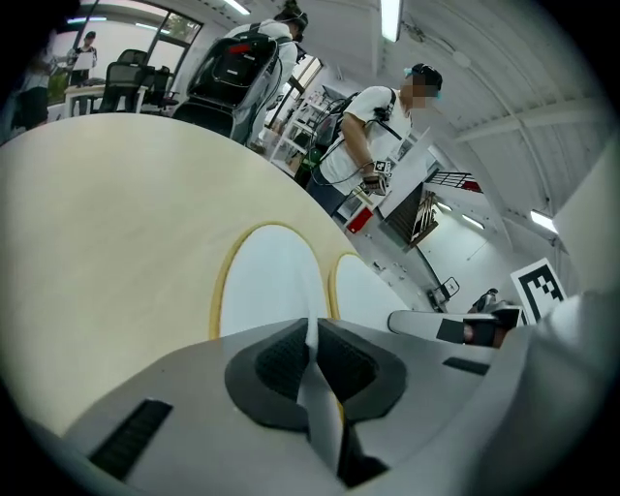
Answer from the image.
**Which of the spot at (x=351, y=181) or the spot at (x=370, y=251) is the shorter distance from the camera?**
The spot at (x=351, y=181)

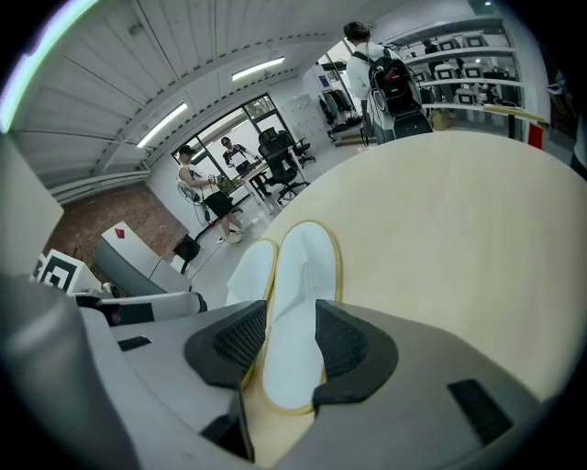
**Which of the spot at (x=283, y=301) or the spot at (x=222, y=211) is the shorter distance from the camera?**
The spot at (x=283, y=301)

